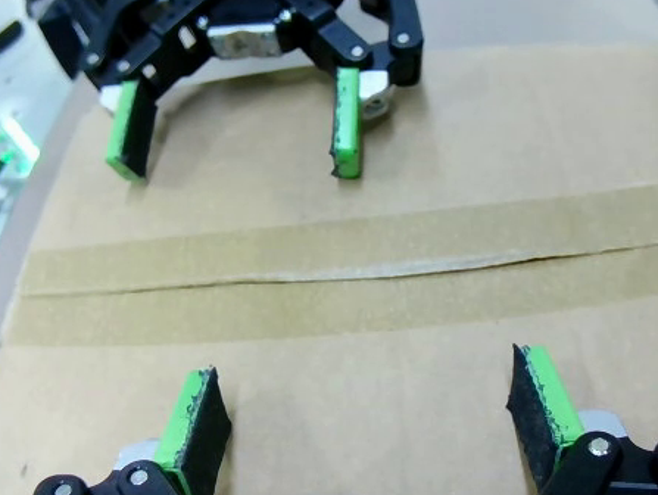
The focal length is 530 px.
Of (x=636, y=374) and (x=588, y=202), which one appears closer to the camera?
(x=636, y=374)

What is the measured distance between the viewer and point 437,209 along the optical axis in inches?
7.40

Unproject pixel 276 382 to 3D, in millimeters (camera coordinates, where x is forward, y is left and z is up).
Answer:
(160, 16, -41)

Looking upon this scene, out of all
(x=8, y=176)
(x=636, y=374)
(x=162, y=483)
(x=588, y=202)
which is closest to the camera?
(x=162, y=483)

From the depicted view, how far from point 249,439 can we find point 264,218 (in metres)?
0.08

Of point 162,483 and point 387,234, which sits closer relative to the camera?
point 162,483

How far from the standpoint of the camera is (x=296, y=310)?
0.17m

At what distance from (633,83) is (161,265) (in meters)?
0.22

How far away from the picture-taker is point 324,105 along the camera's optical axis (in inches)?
9.10

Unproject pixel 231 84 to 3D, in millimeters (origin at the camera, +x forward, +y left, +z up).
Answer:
(251, 48, 79)

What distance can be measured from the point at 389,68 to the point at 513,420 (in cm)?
13.7

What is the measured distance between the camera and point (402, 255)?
0.18 metres

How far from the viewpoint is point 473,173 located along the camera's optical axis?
0.641 feet

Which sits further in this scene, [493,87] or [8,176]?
[8,176]

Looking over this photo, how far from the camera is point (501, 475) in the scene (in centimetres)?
13.1

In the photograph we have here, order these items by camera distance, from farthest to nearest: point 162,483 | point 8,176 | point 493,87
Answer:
point 8,176 > point 493,87 > point 162,483

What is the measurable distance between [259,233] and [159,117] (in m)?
0.10

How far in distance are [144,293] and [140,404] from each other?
4.3 cm

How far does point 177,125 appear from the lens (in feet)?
0.78

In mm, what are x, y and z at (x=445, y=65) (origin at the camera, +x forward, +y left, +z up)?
(233, -53, 84)

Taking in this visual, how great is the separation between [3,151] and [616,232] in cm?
65.9

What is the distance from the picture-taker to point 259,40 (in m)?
0.21

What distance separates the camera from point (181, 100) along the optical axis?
0.25 m
